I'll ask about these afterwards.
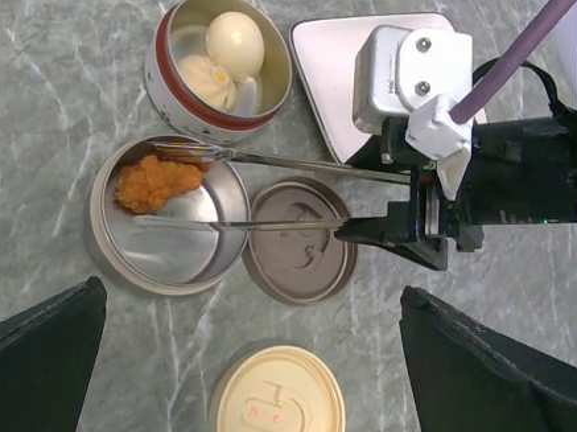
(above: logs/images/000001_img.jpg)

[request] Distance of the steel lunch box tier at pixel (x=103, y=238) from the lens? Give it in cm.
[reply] Roughly 33.3 centimetres.
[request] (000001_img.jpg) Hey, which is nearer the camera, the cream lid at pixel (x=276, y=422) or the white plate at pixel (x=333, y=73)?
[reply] The cream lid.
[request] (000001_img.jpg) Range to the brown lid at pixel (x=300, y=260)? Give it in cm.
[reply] Roughly 46.0 centimetres.
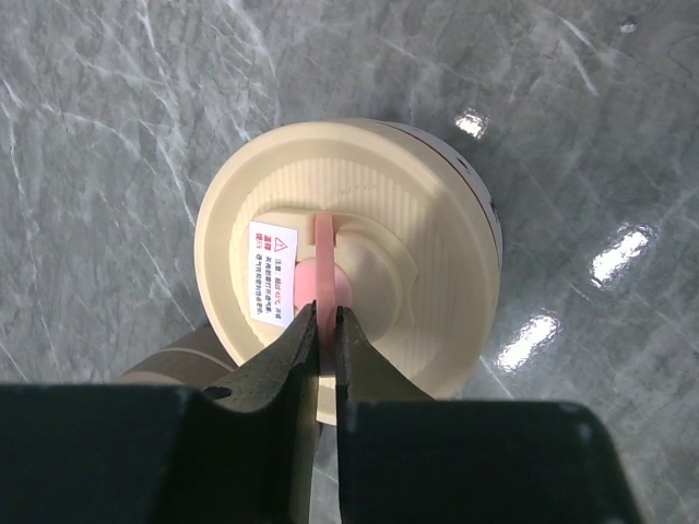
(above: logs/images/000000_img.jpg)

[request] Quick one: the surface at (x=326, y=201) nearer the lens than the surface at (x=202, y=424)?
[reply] No.
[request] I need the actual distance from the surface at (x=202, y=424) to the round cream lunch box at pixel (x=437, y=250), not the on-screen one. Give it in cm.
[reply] Roughly 11.3 centimetres.
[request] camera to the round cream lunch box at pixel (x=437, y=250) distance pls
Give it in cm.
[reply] Roughly 13.8 centimetres.
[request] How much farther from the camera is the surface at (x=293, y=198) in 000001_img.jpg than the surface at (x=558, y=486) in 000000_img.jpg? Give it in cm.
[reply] 44.0 centimetres.
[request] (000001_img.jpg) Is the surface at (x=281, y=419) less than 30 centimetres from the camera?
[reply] No.
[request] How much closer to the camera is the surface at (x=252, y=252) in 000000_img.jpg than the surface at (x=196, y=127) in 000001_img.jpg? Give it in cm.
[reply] 25.6 centimetres.
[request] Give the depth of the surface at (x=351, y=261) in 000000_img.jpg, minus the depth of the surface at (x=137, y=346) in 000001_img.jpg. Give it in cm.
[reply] -22.7 centimetres.
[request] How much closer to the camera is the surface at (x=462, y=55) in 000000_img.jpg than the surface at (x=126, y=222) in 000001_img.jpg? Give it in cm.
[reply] 21.4 centimetres.
